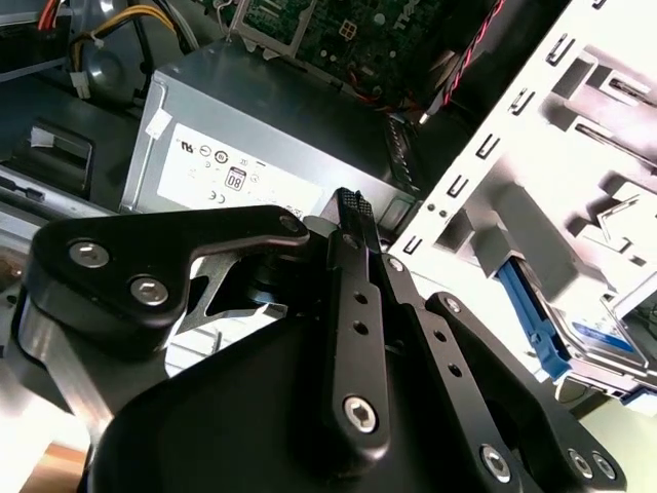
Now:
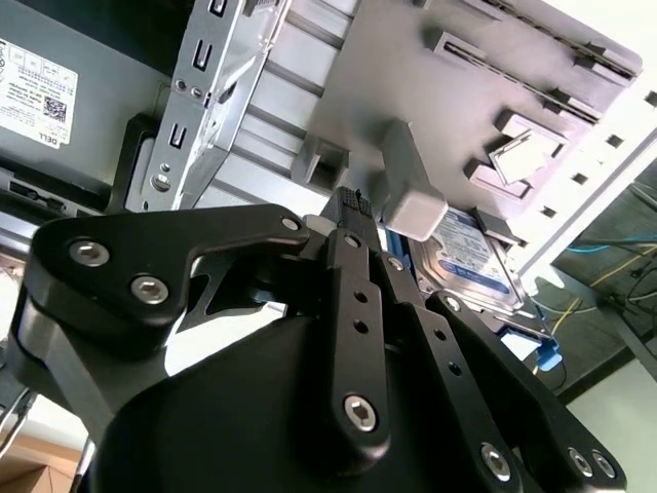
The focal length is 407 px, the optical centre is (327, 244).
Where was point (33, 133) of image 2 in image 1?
hidden
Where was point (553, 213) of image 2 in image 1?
[643, 262]
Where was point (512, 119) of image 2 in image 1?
[624, 186]
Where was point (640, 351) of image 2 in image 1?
out of view
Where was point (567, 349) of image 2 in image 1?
hidden
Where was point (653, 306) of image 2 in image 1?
out of view
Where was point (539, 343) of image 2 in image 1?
out of view
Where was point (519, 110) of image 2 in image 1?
[629, 176]
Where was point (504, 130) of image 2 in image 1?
[615, 195]
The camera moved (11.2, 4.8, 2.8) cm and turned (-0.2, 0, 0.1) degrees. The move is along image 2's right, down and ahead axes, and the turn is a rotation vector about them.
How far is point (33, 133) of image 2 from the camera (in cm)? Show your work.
In image 1: hidden, so can't triangulate
Depth by eye ≈ 19.9 cm
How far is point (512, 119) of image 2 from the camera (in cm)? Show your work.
In image 1: (624, 186)
Lens distortion: small
Without the rotation = (624, 186) rotated by (0.2, 0, -0.1) degrees = (624, 184)
Shift in x = 624 - 512 = 112 px
Pixels from centre = 624 - 327 = 297 px
Depth = (focal length * move right - pixels from centre * move ahead) / shift = (407 * 11.2 - 297 * 2.8) / 112 = (4558.4 - 831.6) / 112 = 3726.8 / 112 = 33.3 cm
